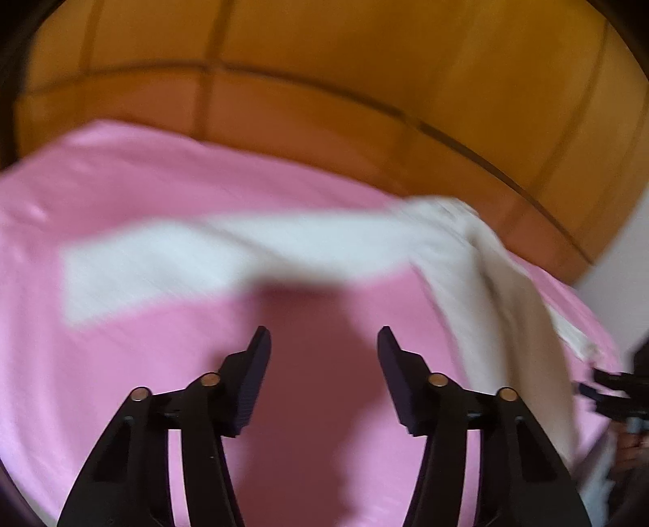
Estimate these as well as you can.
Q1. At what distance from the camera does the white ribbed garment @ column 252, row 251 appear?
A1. 26.5 cm

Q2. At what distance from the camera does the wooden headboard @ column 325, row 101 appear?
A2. 39.8 cm

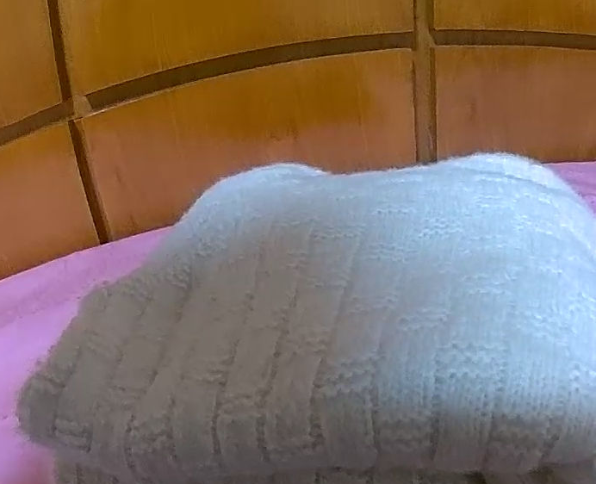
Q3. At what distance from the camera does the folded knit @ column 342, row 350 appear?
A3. 16.5 cm

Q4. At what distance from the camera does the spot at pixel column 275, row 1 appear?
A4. 55.2 cm

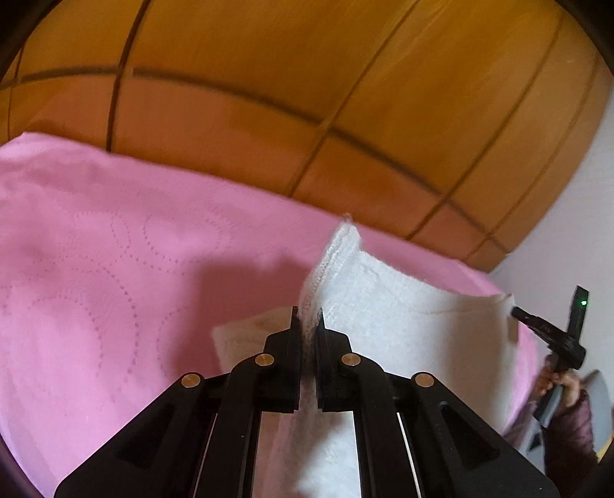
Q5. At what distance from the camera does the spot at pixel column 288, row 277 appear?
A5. 30.8 cm

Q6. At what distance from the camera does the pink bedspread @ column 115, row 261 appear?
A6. 19.4 cm

